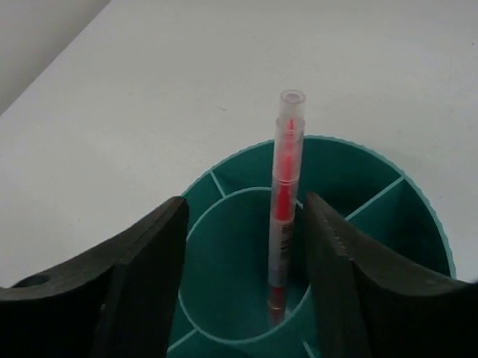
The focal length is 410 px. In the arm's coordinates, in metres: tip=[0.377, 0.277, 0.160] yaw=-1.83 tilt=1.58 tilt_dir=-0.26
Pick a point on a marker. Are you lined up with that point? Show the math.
Marker: pixel (284, 148)
Going straight down, the gripper lands at: (342, 315)
Gap right in the image ≈ 0.023 m (as if seen from straight overhead; perspective puts the point's pixel left of the landing spot)
Gap up in the image ≈ 0.003 m
Image right, in the arm's axes = (cos(yaw), sin(yaw)) = (cos(-1.83), sin(-1.83)) = (-0.256, -0.967)
Image up, in the arm's axes = (-sin(yaw), cos(yaw)) = (0.967, -0.256)
Move = gap right · image right + gap up · image up = 0.023 · (-0.256, -0.967) + 0.003 · (0.967, -0.256) = (-0.003, -0.023) m
Goal = tip + move = (0.377, 0.277) + (-0.003, -0.023) = (0.374, 0.254) m
Distance to move = √((-0.003)² + (-0.023)²) = 0.023 m
Lined up (within 0.02 m)? 0.023 ≥ 0.02, so no
